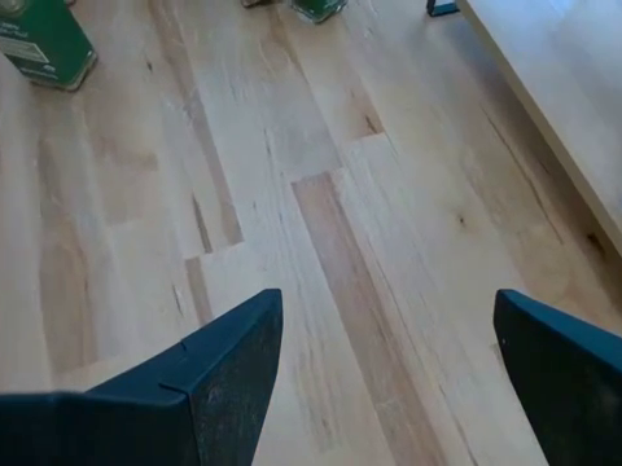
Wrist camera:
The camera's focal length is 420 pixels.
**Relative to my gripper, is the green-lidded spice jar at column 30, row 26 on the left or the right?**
left

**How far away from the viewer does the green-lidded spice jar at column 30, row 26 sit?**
27.3 cm

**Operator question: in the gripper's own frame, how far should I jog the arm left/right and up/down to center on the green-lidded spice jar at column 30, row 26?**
22.3 cm left and 8.8 cm up

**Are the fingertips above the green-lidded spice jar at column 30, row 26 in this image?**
no

